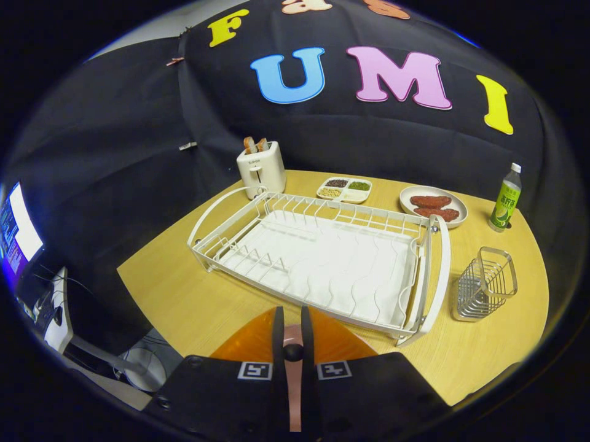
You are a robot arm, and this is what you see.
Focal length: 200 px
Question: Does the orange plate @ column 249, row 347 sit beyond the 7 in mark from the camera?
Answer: no

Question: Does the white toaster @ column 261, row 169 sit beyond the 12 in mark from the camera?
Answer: yes

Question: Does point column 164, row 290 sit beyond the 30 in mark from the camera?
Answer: no

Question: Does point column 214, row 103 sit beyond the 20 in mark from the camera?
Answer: yes

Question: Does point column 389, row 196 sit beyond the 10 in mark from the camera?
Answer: yes

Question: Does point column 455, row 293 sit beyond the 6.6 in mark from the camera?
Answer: yes

